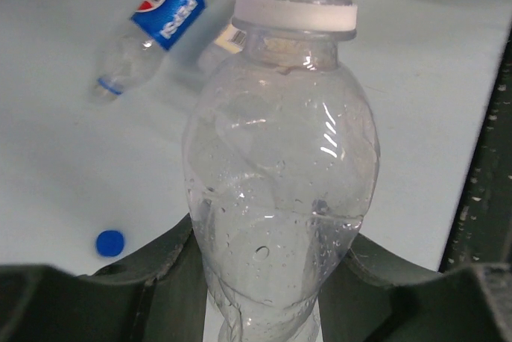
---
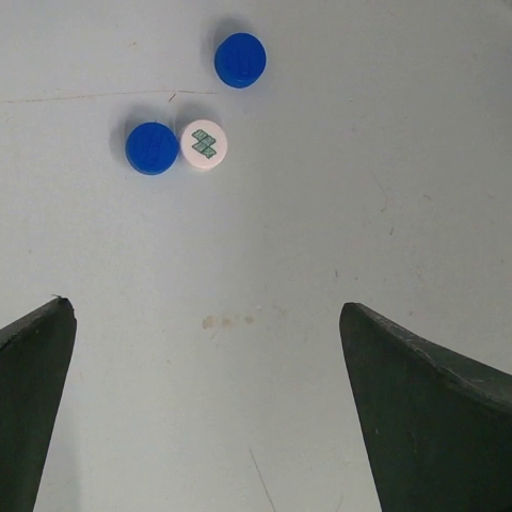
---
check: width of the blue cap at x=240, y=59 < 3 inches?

Yes

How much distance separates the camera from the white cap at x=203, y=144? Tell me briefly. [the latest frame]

The camera is 11 inches from the white cap at x=203, y=144.

